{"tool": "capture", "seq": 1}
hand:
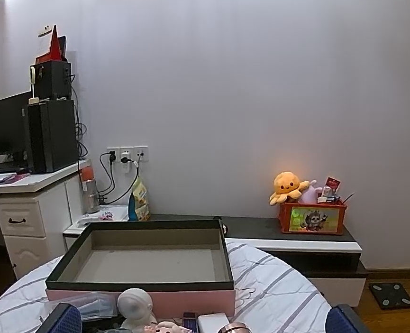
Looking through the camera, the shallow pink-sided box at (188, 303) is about 0.4 m away.
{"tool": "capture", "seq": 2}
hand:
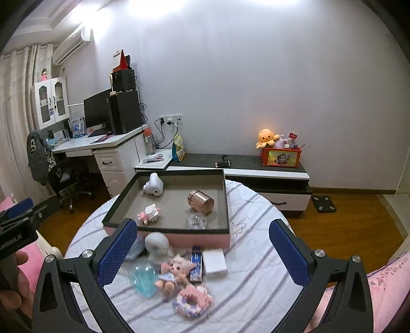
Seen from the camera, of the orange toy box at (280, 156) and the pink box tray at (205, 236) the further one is the orange toy box.
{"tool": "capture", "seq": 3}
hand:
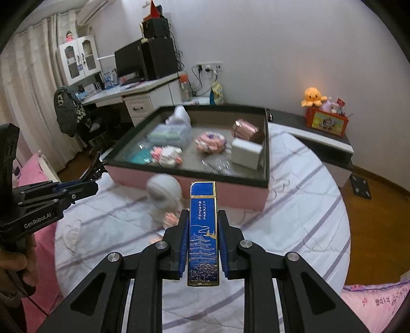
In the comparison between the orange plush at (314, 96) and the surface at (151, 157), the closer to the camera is the surface at (151, 157).
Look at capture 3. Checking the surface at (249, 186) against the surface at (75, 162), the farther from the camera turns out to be the surface at (75, 162).
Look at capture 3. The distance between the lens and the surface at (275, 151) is 0.3 m.
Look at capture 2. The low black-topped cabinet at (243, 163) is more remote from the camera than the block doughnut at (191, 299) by 1.1 m.
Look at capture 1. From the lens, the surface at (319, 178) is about 1.5 m away.
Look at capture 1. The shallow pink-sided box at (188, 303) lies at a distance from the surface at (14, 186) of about 1.1 m.
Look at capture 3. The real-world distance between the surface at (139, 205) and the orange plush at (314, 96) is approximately 1.2 m.
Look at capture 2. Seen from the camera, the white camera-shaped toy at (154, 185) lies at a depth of 0.4 m.
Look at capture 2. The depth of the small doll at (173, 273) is 0.2 m.
